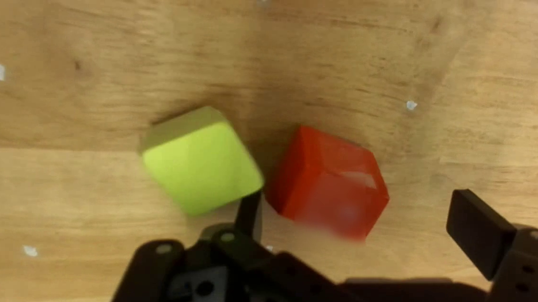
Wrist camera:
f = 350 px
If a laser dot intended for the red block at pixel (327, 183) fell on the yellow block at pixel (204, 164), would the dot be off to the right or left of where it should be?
Left.
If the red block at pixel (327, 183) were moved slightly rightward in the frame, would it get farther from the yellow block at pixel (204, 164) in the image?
Yes.
